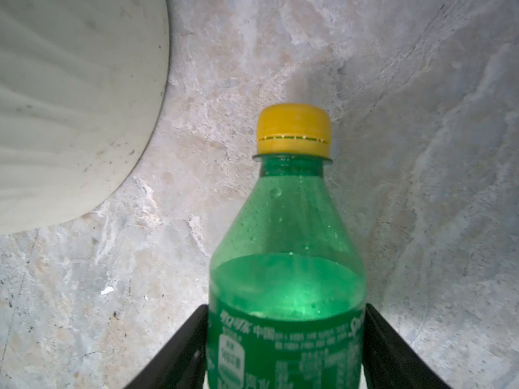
in-plane offset from the gripper's centerline to the smooth yellow cap at (293, 126) (millimetres): 5 right, 71 up
range to the bottle at (271, 327) from gripper tips (millimetres): 35
the smooth yellow cap at (293, 126) approach depth from the fingertips (millimetres): 20
